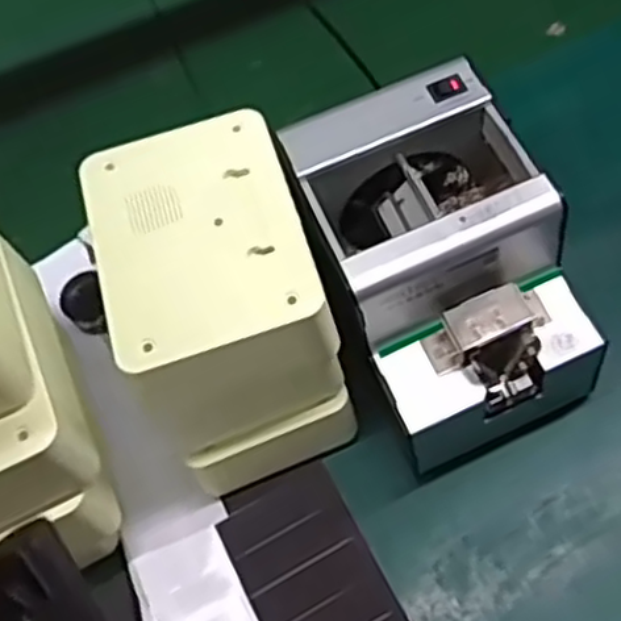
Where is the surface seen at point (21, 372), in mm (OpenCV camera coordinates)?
(-130, 28, 410)

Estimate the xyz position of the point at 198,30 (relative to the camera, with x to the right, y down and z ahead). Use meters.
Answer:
(-0.099, -0.252, 0.777)

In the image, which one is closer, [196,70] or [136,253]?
[136,253]

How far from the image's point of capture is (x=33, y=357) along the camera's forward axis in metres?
0.427

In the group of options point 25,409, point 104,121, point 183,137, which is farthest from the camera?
point 104,121

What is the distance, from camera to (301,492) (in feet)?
1.772

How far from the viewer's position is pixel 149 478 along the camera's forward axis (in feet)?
1.811

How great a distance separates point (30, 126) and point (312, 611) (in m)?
0.453

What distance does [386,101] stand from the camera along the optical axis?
1.660 feet

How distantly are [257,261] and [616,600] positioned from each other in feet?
0.938

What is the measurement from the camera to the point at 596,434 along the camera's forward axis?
53.3 cm

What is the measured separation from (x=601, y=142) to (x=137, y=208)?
34.5cm

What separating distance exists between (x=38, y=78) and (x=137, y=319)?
0.417 m

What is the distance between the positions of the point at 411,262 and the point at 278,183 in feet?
0.265

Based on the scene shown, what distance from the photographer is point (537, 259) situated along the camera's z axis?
50.1 cm

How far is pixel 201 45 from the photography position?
2.511 feet

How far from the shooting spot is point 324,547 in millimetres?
525

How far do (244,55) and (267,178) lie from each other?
0.338 m

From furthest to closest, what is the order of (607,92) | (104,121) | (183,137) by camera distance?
(104,121)
(607,92)
(183,137)

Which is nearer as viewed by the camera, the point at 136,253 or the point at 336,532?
the point at 136,253

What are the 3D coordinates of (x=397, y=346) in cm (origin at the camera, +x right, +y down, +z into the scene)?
(5.1, 2.0, 48.5)

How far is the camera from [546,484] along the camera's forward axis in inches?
20.45

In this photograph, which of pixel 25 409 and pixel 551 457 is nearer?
pixel 25 409
